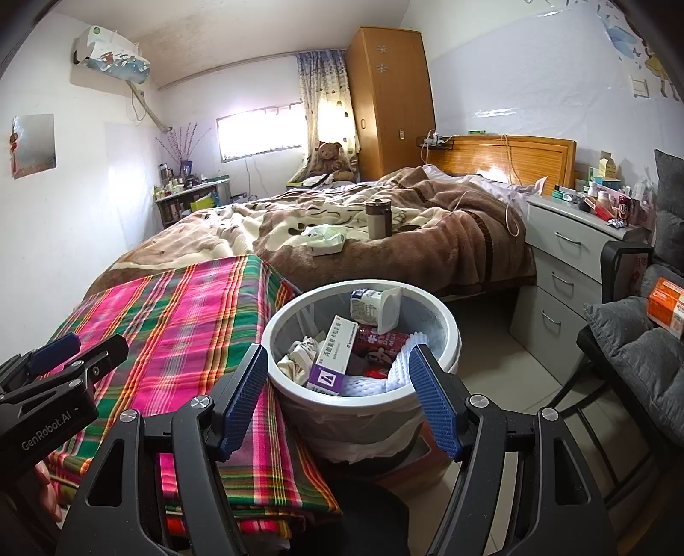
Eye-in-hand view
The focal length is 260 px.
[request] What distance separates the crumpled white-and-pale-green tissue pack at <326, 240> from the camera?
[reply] ~72.3 cm
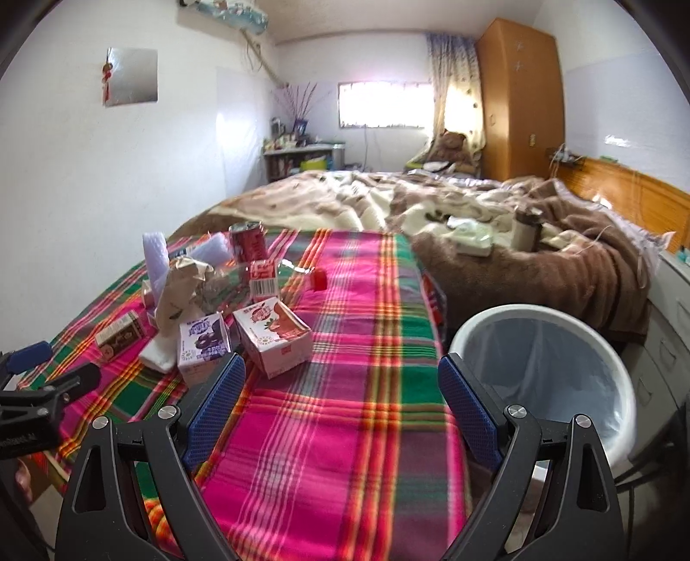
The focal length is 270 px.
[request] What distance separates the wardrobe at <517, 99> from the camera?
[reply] ~124.1 cm
